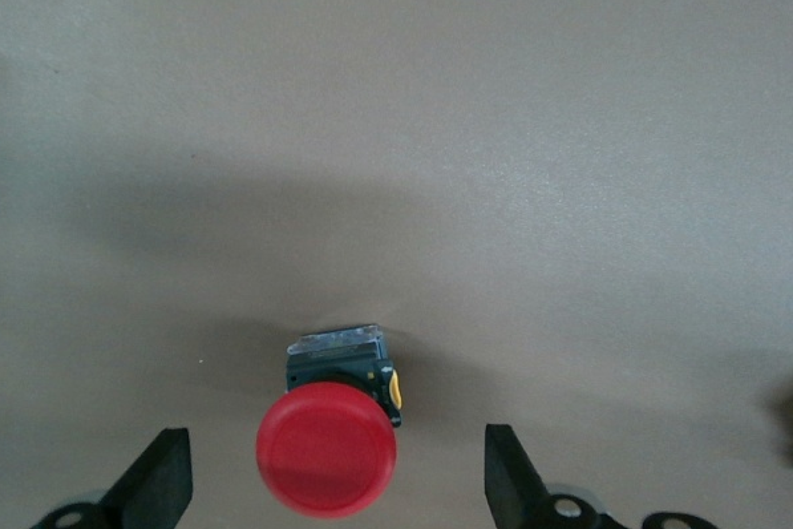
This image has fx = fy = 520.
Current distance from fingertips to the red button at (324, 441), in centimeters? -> 2.7
